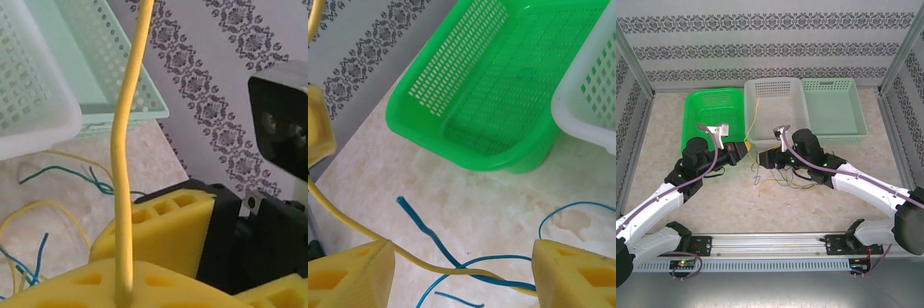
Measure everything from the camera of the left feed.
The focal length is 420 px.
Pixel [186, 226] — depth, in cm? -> 19.0
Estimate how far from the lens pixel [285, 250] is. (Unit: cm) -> 18.2
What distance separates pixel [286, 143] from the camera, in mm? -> 169
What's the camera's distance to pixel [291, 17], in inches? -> 27.9
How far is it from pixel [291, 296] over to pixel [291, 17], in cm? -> 65.9
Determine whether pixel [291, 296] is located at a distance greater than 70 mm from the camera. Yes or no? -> Yes.
